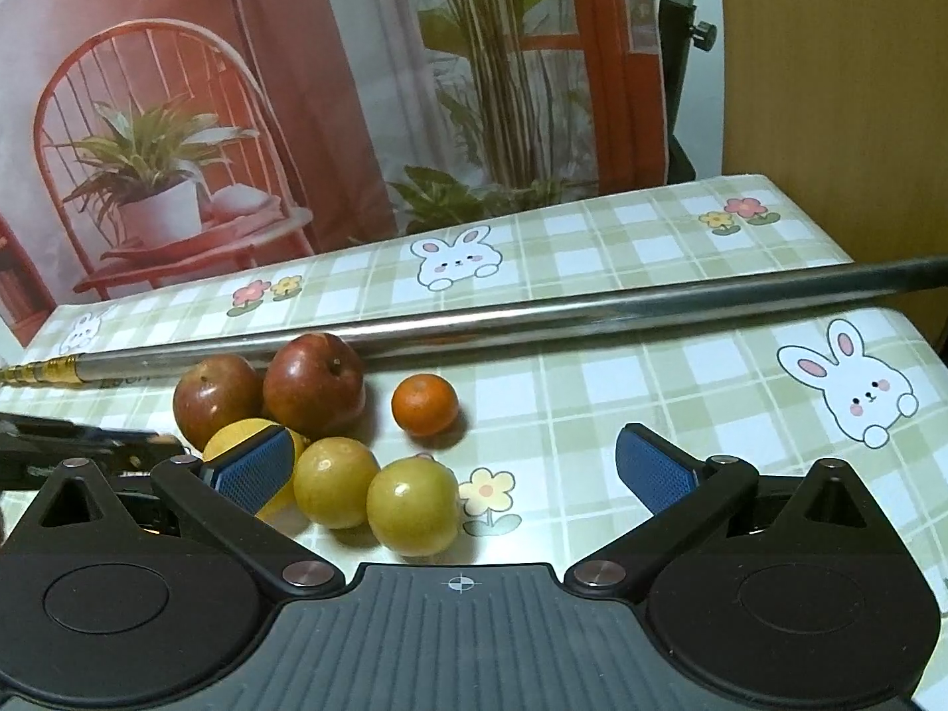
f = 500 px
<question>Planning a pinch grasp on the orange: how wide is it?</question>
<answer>Roughly 0.037 m</answer>
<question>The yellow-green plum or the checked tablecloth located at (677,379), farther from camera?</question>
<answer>The checked tablecloth</answer>
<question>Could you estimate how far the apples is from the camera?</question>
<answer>Roughly 0.266 m</answer>
